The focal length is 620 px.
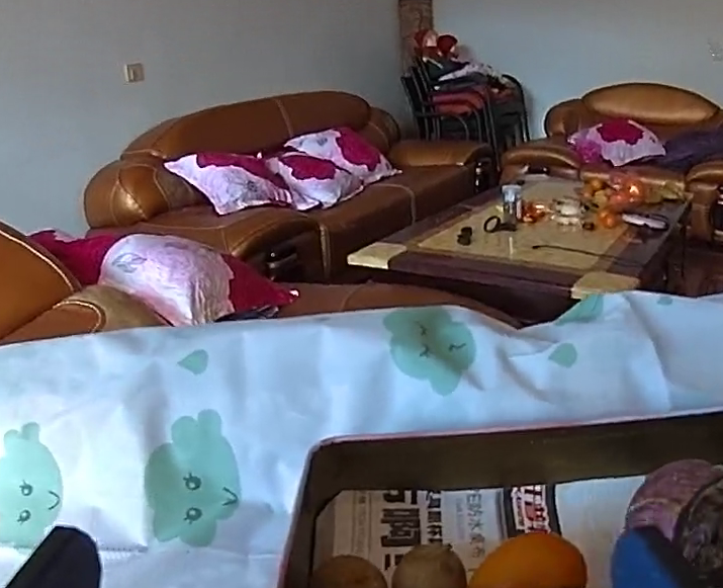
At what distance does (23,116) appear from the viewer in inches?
87.21

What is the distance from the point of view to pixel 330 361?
0.28 m

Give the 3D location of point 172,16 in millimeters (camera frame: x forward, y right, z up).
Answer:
(2771, -926, 1399)

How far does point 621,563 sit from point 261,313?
143.5cm

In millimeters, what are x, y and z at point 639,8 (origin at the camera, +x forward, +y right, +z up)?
(3610, 1883, 1988)

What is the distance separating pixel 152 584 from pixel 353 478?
0.310 feet

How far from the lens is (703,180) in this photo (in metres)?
2.85

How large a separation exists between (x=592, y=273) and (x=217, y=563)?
138.4cm

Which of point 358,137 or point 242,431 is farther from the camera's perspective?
point 358,137

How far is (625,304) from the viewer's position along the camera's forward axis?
0.29 meters

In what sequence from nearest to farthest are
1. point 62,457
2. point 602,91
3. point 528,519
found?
1. point 528,519
2. point 62,457
3. point 602,91

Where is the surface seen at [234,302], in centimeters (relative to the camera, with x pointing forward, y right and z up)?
(141.1, -29.4, -1.7)

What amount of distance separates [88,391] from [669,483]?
259mm

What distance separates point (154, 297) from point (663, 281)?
1.50 m

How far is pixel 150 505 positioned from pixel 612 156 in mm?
3429

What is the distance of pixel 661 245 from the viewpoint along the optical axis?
1688 millimetres

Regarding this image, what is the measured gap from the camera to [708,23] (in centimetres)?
341.1

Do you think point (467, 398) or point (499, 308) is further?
point (499, 308)

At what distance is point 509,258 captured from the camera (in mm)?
1598

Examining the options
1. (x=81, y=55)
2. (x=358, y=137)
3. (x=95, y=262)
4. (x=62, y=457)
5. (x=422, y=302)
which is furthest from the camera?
(x=358, y=137)

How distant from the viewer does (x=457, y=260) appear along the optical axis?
1620 mm

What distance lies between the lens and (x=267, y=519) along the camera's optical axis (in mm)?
255

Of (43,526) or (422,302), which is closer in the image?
(43,526)
